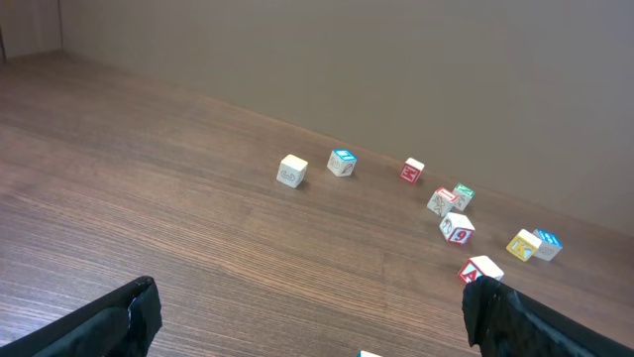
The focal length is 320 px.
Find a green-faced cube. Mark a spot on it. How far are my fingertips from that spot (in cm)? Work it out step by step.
Where the fingertips would meet: pixel (315, 293), depth ≈ 9.5 cm
Green-faced cube: pixel (466, 193), depth ≈ 51.8 cm
Ahead = object depth - fingertip depth = 51.8 - 9.5 = 42.3 cm
Right of the fingertips ≈ 23.9 cm
Down from the fingertips ≈ -1.1 cm
Straight-line distance = √(ahead² + right² + down²) = √(42.3² + 23.9² + (-1.1)²) = 48.6 cm
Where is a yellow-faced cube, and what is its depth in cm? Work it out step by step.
Pixel: (522, 247)
Opposite edges: (516, 256), (531, 234)
Size in the image = √((531 - 516)² + (256 - 234)²) = 27 px
True size ≈ 3.8 cm
Distance from the camera = focal length × true size / size in the image = 320 × 3.8 / 27 = 45.0 cm
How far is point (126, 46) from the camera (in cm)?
59.4
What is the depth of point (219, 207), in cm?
36.2
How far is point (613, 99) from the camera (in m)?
0.53
